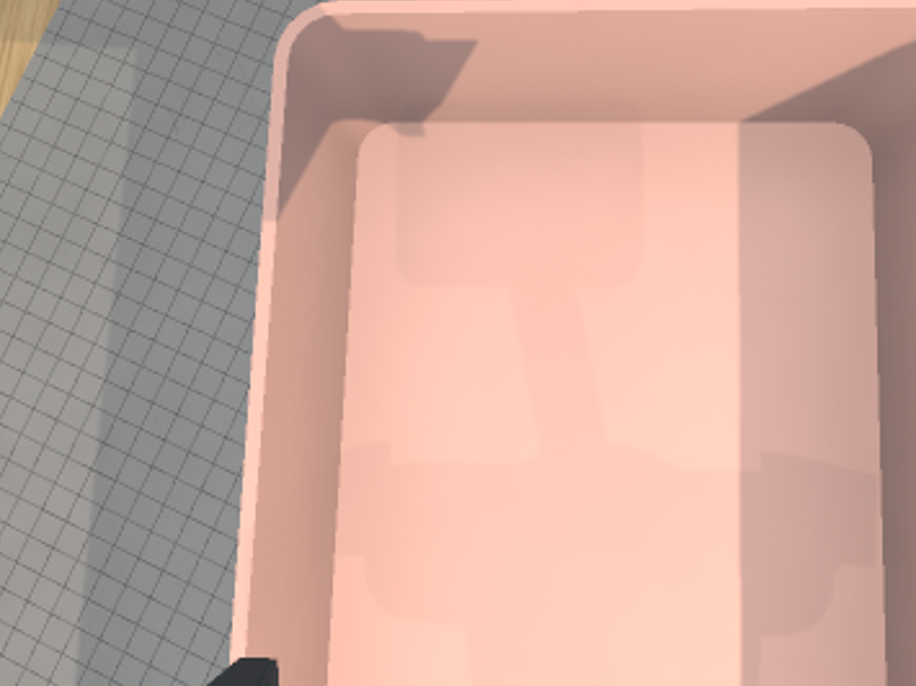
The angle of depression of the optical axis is 80 degrees.
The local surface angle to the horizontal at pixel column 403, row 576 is 0 degrees.
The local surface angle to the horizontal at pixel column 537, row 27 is 90 degrees.
